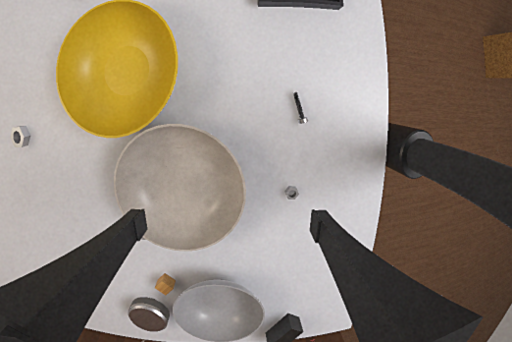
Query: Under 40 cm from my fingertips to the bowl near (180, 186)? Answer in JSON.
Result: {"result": true}
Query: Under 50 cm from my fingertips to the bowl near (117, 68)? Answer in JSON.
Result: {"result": true}
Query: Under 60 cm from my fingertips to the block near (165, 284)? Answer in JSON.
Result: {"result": true}
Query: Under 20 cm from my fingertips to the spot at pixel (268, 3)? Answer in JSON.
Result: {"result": false}
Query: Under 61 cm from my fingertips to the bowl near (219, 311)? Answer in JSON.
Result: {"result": true}
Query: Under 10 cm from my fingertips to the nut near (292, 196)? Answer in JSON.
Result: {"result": false}
